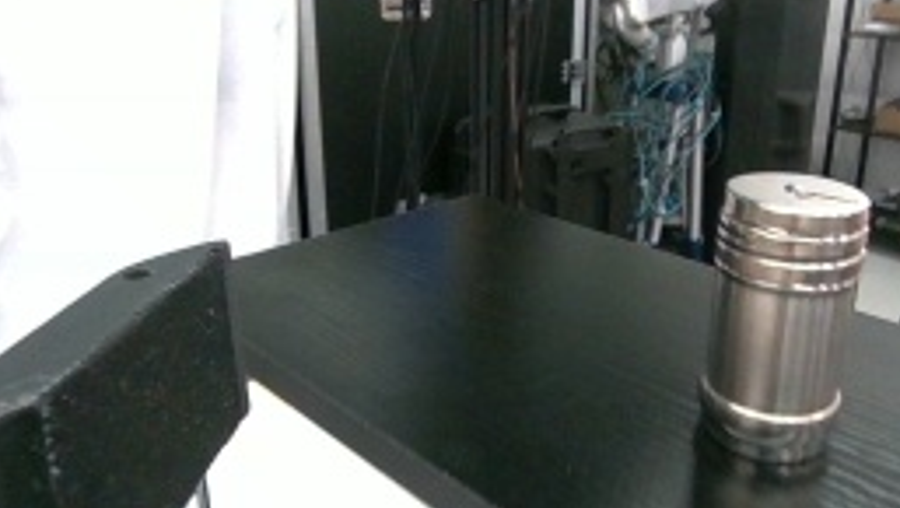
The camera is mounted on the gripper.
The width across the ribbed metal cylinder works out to 0.038 meters.
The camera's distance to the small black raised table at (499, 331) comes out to 0.304 meters.
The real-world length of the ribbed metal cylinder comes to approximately 0.087 meters.
